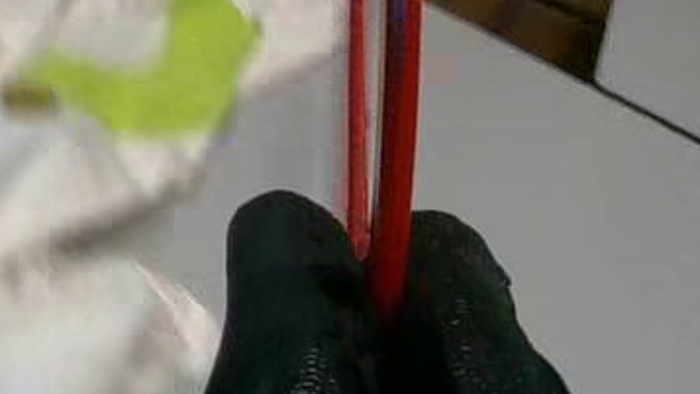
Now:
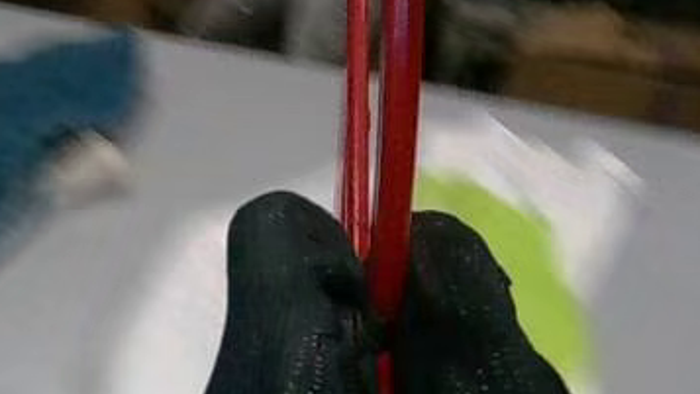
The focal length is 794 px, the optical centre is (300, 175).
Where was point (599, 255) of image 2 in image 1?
[292, 67]
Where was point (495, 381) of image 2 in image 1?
on the gripper
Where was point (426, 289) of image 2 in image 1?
on the gripper
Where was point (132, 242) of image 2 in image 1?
out of view
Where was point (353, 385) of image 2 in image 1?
on the gripper
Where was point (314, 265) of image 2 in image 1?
on the gripper
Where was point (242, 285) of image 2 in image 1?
on the gripper
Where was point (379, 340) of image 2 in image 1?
on the gripper
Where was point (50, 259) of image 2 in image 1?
out of view
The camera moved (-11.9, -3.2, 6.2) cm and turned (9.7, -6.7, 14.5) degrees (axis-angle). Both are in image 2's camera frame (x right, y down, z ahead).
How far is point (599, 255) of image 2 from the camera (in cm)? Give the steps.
Match in image 1: (292, 67)
Lens distortion: small
Corrected for the turn = (292, 67) rotated by (-9.7, 6.7, -14.5) degrees = (374, 194)
Shift in x = 374 - 599 = -225 px
Pixels from centre = 374 - 300 = 74 px
Depth = (focal length · move right - pixels from centre · move ahead) / shift = (794 · (-11.9) - 74 · 6.2) / (-225) = (-9448.6 - 458.8) / (-225) = -9907.4 / (-225) = 44.0 cm
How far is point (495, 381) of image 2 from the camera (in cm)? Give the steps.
Match in image 1: it moves with the camera, so can't triangulate
Depth by eye ≈ 6.6 cm
